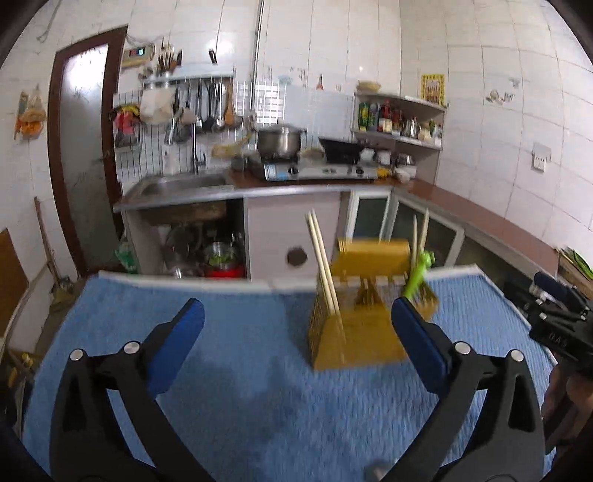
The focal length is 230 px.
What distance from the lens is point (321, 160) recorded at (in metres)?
1.34

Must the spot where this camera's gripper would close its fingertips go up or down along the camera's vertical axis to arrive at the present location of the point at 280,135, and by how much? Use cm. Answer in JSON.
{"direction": "up", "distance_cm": 55.9}

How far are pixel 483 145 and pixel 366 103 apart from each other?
966 millimetres

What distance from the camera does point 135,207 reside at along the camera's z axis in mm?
810

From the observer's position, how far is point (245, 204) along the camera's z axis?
1051 millimetres

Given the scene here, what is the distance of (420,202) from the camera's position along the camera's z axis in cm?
114.7

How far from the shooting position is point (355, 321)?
0.771 ft

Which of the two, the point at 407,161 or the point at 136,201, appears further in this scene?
the point at 407,161

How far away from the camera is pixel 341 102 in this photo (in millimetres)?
1550

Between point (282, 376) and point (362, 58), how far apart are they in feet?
6.87

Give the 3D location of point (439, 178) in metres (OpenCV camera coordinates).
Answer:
(1.141, -0.459, 1.530)

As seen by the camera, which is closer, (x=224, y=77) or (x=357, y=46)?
(x=224, y=77)

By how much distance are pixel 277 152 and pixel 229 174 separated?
0.32 meters

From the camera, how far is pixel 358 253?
28.2 cm

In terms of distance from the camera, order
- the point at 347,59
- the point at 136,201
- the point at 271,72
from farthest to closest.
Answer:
the point at 347,59 > the point at 271,72 > the point at 136,201

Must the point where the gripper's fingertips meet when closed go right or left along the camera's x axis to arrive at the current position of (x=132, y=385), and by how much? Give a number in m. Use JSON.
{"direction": "left", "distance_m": 0.050}

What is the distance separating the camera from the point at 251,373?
0.27 metres

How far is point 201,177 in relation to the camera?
3.907ft

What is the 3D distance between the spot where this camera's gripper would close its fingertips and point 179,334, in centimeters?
7.0

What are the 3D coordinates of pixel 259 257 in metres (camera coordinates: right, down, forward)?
(-0.200, 0.114, 1.239)

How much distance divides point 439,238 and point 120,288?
1341 millimetres

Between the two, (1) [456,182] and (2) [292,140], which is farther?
(1) [456,182]

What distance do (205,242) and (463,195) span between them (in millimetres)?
1855

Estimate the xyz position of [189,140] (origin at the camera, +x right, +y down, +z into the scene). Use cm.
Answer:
(-67.0, -60.4, 124.4)

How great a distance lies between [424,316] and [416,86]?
6.840ft

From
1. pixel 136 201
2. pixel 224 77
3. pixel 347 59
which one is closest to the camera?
pixel 136 201

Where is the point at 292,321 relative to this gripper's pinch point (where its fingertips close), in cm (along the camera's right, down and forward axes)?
(-0.6, 10.8, 23.7)
